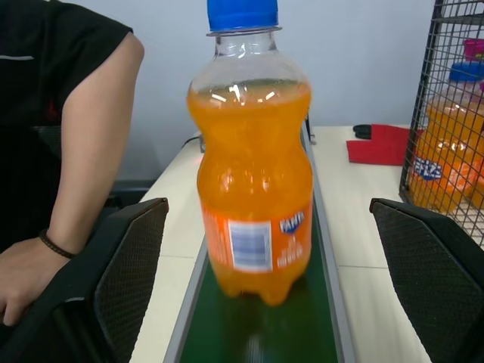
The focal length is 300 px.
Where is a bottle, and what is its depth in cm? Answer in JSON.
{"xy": [249, 98], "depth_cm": 13.2}
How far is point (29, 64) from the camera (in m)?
0.368
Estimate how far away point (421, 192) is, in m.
0.343
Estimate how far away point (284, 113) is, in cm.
13.8
